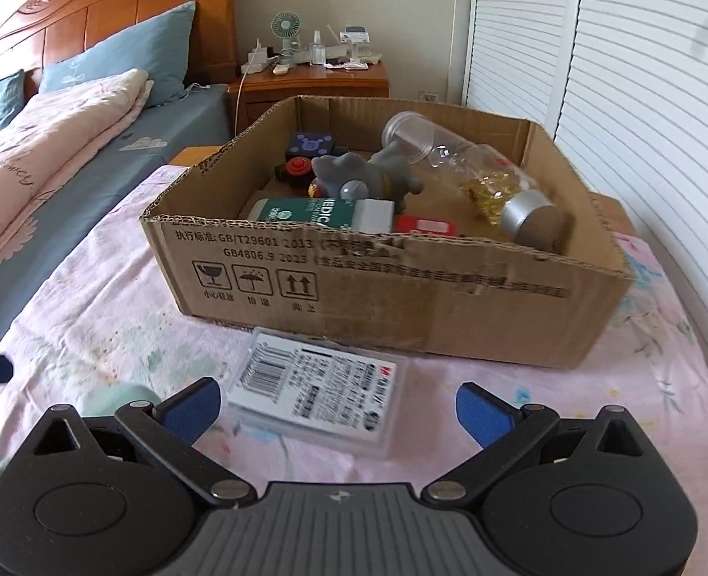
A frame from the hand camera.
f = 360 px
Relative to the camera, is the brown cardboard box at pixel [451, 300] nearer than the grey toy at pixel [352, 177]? yes
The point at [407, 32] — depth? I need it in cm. about 113.8 centimeters
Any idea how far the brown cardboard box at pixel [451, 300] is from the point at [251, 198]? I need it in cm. about 19.2 centimeters
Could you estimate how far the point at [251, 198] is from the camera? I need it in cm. about 28.6 centimeters
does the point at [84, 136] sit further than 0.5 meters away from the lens yes
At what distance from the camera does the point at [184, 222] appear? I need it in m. about 0.163 meters
